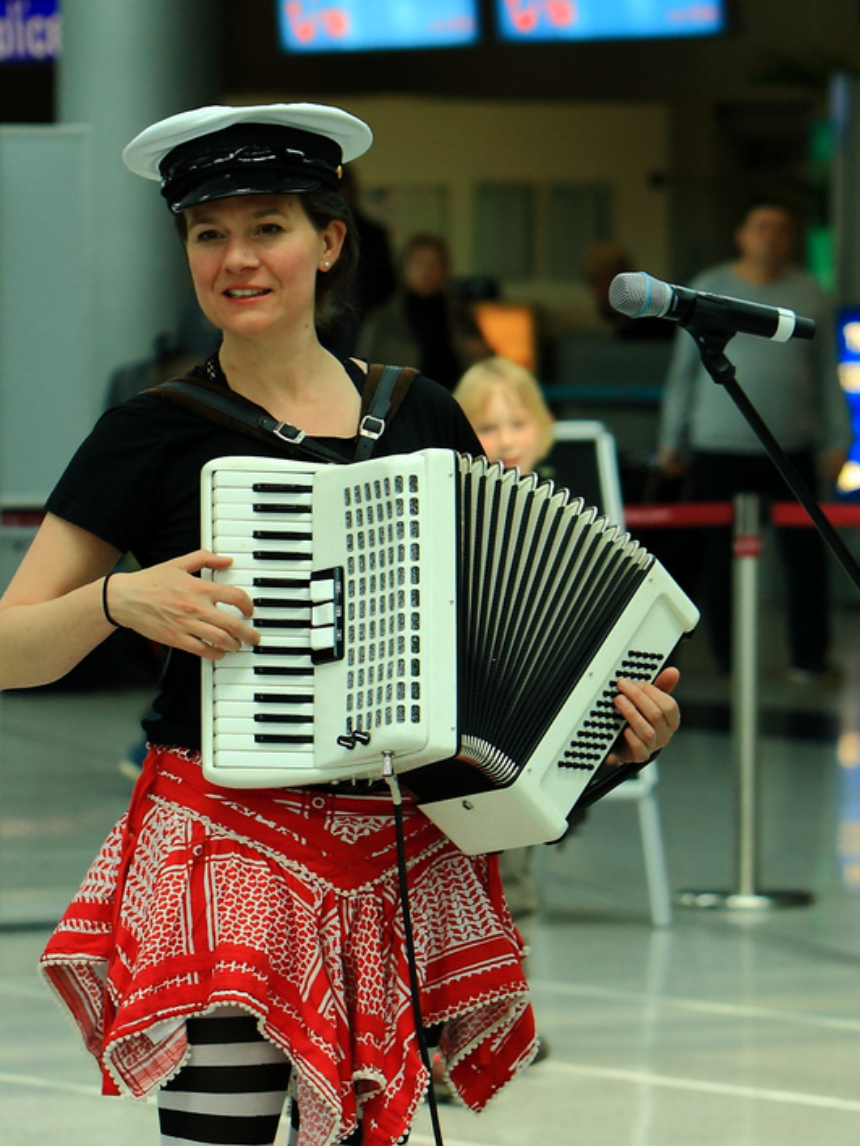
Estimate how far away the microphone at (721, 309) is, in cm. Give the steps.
Opposite edges: (609, 286), (813, 338)
True size parallel to the image plane ≈ 24.6 cm
Size in pixels = √((813 - 609)² + (338 - 286)²) = 211 px
Focal length ≈ 5220 px
Depth = focal length · true size / size in pixels = 5220 · 24.6 / 211 = 608.6 cm
